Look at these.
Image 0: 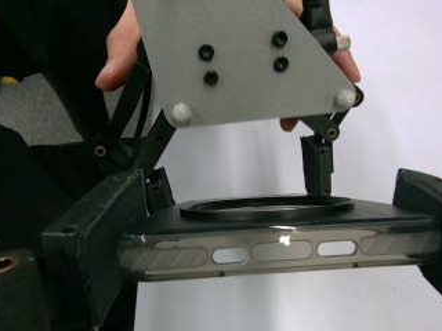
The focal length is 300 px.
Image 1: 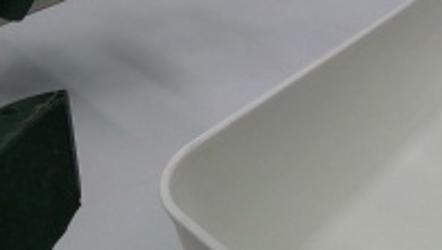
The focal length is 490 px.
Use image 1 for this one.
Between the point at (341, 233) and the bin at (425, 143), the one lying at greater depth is the bin at (425, 143).
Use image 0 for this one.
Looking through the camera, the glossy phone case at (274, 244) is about 6.7 centimeters away.
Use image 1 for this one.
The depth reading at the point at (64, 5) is 52.0 centimeters.
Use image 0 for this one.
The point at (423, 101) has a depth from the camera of 30.1 centimeters.
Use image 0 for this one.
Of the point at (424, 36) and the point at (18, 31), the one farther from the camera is the point at (424, 36).
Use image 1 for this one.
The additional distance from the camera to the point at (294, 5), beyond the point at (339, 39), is 6.3 centimeters.
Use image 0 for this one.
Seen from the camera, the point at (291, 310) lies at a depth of 21.8 centimeters.
